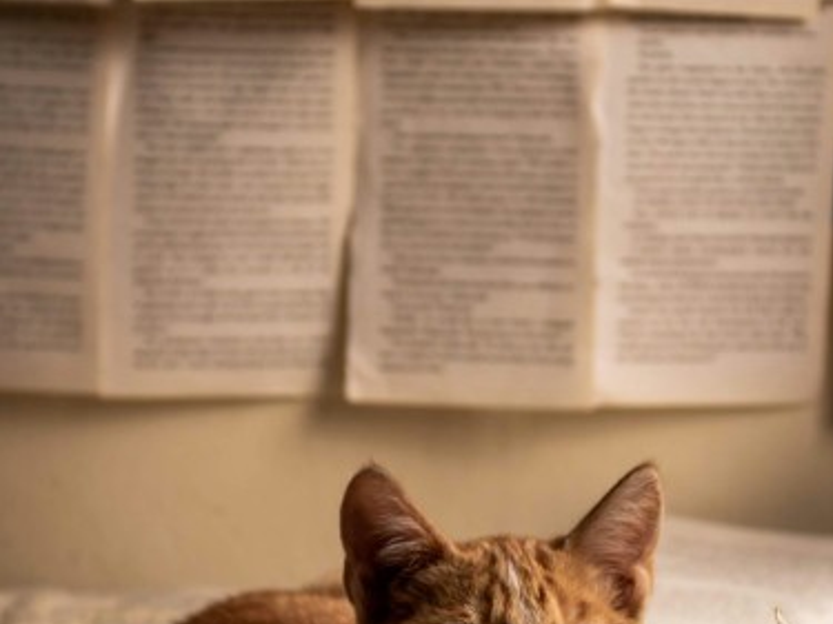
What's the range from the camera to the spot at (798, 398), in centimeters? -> 140.0 cm
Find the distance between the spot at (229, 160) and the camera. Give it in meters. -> 1.347 m
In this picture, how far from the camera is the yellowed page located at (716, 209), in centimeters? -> 137.5 cm
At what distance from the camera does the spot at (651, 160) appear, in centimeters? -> 136.4 cm
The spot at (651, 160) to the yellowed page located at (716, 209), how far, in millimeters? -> 43 mm
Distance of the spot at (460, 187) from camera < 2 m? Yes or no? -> Yes
